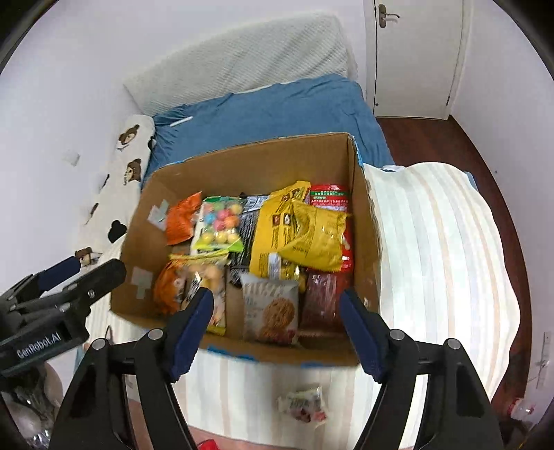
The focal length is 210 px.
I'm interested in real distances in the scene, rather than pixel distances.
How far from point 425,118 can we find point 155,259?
2.184m

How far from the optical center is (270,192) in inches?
13.43

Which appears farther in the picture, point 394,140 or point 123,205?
point 394,140

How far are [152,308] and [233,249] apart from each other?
7.45 inches

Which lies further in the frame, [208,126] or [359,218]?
[208,126]

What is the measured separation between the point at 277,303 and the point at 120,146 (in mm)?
1368

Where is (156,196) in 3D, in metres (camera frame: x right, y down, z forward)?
(-0.207, -0.069, 0.332)

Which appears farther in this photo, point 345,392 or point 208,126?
point 208,126

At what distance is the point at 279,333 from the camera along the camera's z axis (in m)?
0.233

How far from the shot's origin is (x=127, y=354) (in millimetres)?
61

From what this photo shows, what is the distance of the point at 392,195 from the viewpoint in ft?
0.924

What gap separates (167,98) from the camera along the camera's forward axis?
114.3 cm

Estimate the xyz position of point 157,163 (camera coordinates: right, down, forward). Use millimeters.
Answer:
(-669, -409, 1047)

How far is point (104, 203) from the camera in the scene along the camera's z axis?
2.789 ft

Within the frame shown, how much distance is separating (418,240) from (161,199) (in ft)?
1.362

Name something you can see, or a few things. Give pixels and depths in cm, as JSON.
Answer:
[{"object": "cookie pack", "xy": [274, 308], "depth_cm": 23.9}, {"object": "red pack", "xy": [329, 196], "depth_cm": 30.1}, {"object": "small wrapped snack", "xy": [303, 403], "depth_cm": 20.8}, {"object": "white striped blanket", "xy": [433, 242], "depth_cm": 22.7}, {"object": "yellow bag", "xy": [298, 232], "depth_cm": 25.7}, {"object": "open cardboard box", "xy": [242, 163], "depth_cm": 29.2}]

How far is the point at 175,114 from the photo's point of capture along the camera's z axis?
1178 millimetres

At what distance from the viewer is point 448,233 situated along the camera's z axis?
22.1 cm
